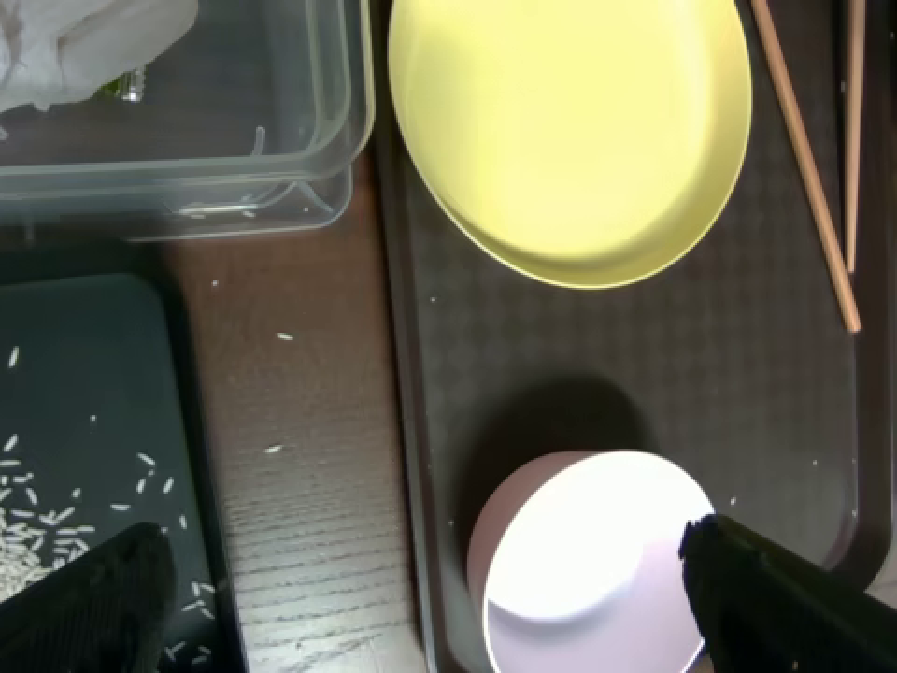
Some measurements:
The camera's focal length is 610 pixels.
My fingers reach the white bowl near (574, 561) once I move 2.8 inches to the right, 5.9 inches down and 5.5 inches forward.
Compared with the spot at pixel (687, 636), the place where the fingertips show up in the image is higher.
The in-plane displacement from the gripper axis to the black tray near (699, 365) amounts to 5.8 inches to the right and 3.3 inches down.
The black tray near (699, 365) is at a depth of 12.7 inches.
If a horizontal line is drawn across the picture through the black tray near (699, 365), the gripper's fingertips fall below it.
